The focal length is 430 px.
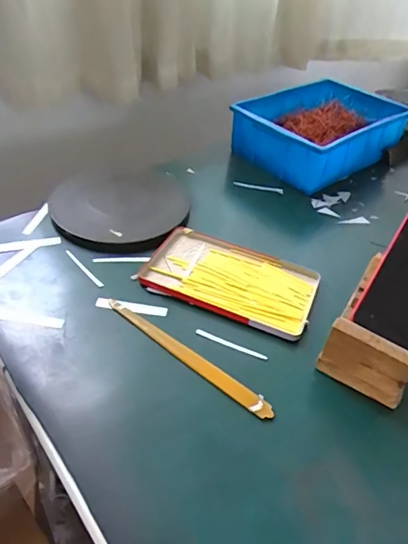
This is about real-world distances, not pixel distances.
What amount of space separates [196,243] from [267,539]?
34.6 centimetres

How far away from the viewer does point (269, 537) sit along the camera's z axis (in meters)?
0.328

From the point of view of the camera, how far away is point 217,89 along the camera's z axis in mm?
1212

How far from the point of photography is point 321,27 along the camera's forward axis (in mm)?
1197

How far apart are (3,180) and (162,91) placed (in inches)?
16.48

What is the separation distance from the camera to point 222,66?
1.160m

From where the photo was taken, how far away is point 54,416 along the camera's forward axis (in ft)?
1.267

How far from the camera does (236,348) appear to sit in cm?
45.3

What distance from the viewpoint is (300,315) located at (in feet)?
1.593

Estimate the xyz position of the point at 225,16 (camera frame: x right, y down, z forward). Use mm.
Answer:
(52, -622, 1043)

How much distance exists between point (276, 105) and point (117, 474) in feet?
2.250

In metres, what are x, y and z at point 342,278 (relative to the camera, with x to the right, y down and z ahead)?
(0.185, 0.009, 0.572)

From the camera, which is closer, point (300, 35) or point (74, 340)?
point (74, 340)

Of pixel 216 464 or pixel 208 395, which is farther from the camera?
pixel 208 395

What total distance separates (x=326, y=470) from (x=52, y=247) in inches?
15.35

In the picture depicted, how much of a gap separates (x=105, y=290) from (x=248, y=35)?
0.933 meters

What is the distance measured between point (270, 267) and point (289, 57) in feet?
2.979

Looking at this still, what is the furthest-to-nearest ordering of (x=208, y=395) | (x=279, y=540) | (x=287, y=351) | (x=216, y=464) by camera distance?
(x=287, y=351)
(x=208, y=395)
(x=216, y=464)
(x=279, y=540)

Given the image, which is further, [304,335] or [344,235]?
[344,235]

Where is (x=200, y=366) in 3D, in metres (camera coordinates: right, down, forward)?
(-0.003, 0.094, 0.427)

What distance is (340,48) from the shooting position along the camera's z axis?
1200 mm

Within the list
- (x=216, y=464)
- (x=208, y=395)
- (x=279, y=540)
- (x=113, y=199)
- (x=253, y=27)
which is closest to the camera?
(x=279, y=540)

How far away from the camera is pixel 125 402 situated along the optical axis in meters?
0.402
